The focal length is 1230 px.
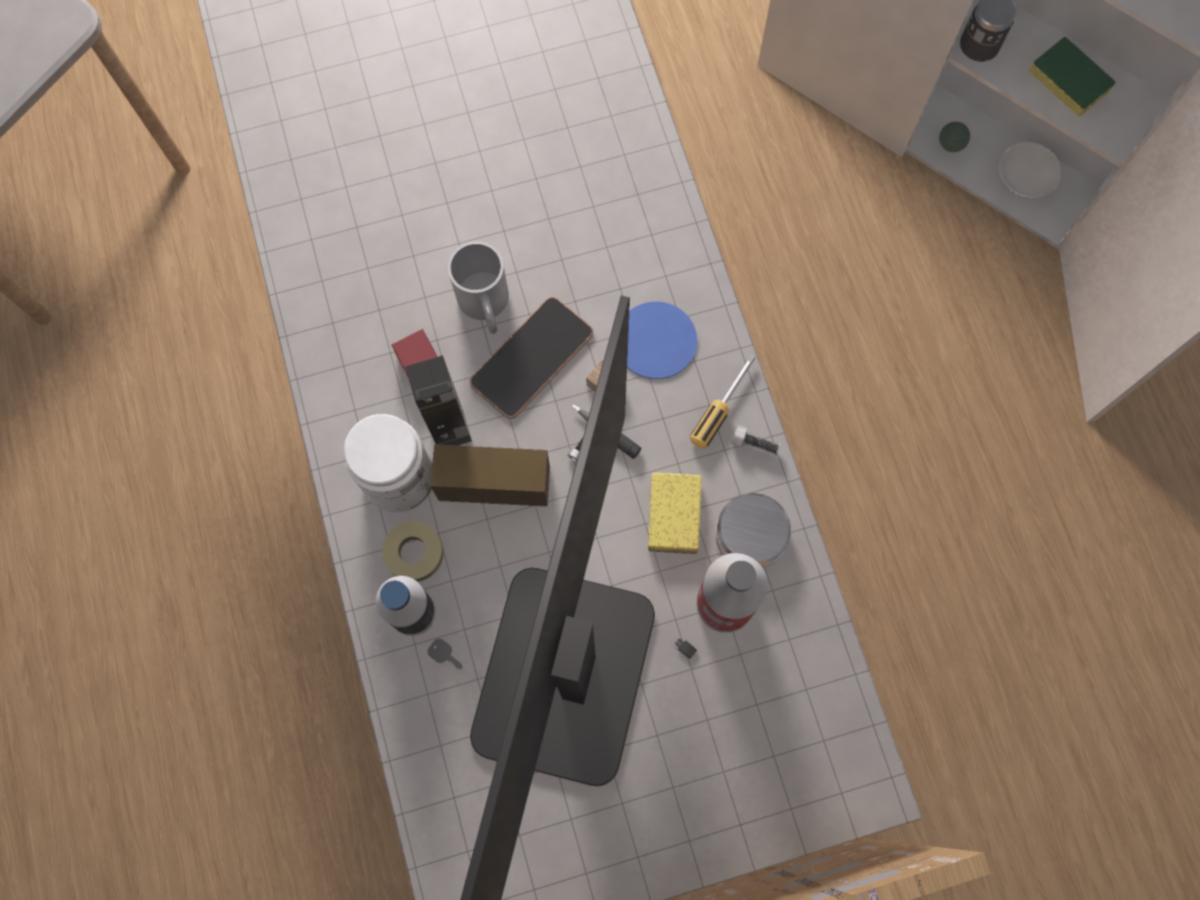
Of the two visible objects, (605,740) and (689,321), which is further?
(689,321)

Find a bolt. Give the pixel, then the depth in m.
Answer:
[753,441], 1.454 m

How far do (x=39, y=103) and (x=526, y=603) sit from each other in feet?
5.38

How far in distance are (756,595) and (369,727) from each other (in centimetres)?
100.6

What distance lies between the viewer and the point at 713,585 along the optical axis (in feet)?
4.20

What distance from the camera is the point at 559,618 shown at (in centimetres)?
107.9

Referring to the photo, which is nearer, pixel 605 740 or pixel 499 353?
pixel 605 740

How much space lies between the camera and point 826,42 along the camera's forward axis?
7.230 feet

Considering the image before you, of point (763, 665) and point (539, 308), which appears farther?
point (539, 308)

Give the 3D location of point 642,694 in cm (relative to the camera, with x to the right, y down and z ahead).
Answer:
(4.8, 27.5, 139.1)

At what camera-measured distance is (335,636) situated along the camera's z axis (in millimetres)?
2103

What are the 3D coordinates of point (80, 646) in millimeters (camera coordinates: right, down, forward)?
(-884, 334, 2101)

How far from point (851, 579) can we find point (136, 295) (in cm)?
139.4

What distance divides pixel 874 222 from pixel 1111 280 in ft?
1.46

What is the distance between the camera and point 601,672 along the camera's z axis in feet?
4.55

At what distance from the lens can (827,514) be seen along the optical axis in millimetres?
2156

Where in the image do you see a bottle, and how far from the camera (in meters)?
[731,592], 1.262 meters

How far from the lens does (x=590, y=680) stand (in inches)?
54.55

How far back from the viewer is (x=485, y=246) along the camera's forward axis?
57.32 inches
